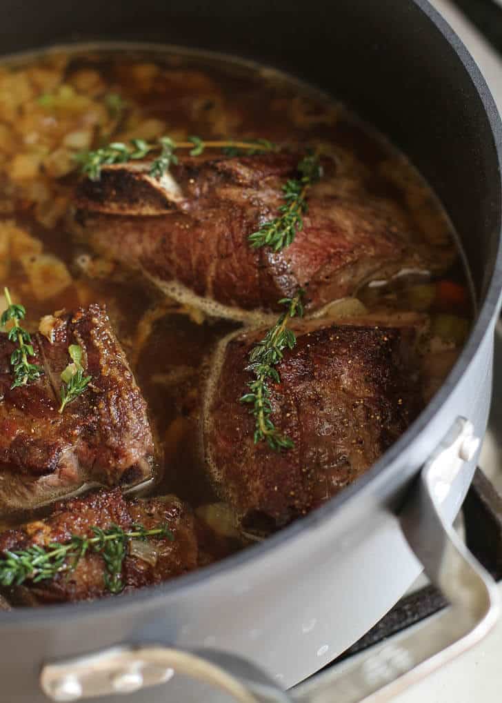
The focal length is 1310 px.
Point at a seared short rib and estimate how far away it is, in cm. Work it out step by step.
Position in the image: (224, 221)
Edge pixels: (78, 210), (429, 263)
Span in pixels = √((429 − 78)² + (263 − 210)²) = 355 px
Real span ≈ 11.6 cm
Distance = focal length × real span / span in pixels = 1310 × 11.6 / 355 = 42.8 cm
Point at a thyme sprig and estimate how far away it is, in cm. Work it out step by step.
Position in the image: (165, 154)
Edge pixels: (76, 160), (275, 145)
Span in pixels = √((275 − 76)² + (160 − 145)²) = 200 px
Real span ≈ 6.8 cm
Distance = focal length × real span / span in pixels = 1310 × 6.8 / 200 = 44.5 cm
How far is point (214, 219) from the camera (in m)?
0.424
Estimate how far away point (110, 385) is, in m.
0.385
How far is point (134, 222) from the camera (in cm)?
43.7
